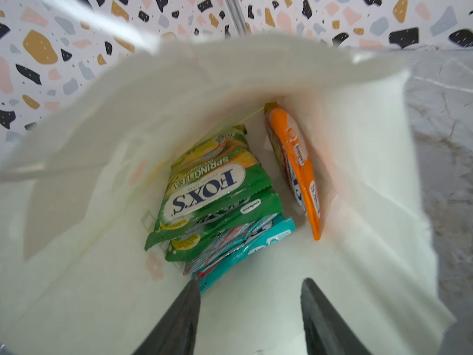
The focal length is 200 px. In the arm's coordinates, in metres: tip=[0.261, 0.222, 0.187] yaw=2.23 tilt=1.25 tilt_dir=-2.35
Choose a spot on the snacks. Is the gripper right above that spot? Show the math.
Snacks: at (210, 190)
Where the gripper would land: (308, 336)
Offset right in the picture: about -0.059 m
Offset up in the picture: about 0.108 m
Picture right, in the arm's axes = (cos(yaw), sin(yaw)) = (cos(2.23), sin(2.23)) = (-0.612, 0.790)
Picture up, in the arm's axes = (-sin(yaw), cos(yaw)) = (-0.790, -0.612)
Move = offset right * picture right + offset up * picture up = -0.059 * (-0.612, 0.790) + 0.108 * (-0.790, -0.612) = (-0.049, -0.113) m
Goal = tip + move = (0.261, 0.222) + (-0.049, -0.113) = (0.212, 0.109) m
Distance to move = sqrt((-0.049)^2 + (-0.113)^2) = 0.123 m
Lined up (within 0.02 m)? 0.123 >= 0.02, so no
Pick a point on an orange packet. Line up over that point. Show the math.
Orange packet: at (296, 172)
Where the gripper would land: (308, 336)
Offset right in the picture: about 0.031 m, after correcting for the viewing angle (in raw pixels, the point is left of the landing spot)
Offset up in the picture: about 0.115 m
Picture right, in the arm's axes = (cos(yaw), sin(yaw)) = (cos(2.23), sin(2.23)) = (-0.612, 0.790)
Picture up, in the arm's axes = (-sin(yaw), cos(yaw)) = (-0.790, -0.612)
Move = offset right * picture right + offset up * picture up = 0.031 * (-0.612, 0.790) + 0.115 * (-0.790, -0.612) = (-0.110, -0.046) m
Goal = tip + move = (0.261, 0.222) + (-0.110, -0.046) = (0.151, 0.176) m
Distance to move = sqrt((-0.110)^2 + (-0.046)^2) = 0.119 m
Lined up before the move (within 0.02 m)? 0.119 >= 0.02, so no
